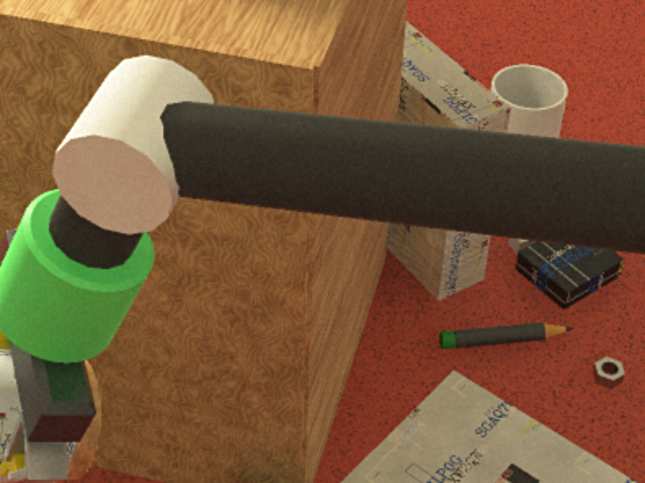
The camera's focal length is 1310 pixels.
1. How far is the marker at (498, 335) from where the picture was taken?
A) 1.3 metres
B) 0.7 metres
A
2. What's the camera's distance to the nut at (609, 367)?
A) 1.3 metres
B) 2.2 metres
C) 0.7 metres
A
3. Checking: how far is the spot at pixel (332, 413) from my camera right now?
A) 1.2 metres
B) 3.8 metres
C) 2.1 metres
A
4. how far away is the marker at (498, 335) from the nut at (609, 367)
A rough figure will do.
0.1 metres
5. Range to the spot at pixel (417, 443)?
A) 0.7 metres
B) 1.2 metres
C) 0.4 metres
B
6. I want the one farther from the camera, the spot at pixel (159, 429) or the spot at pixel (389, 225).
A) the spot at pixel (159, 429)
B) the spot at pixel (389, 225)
B
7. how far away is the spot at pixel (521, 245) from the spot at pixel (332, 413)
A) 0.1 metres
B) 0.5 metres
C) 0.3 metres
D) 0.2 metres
C
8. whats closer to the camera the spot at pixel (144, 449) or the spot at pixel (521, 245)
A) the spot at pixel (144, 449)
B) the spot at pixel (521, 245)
A
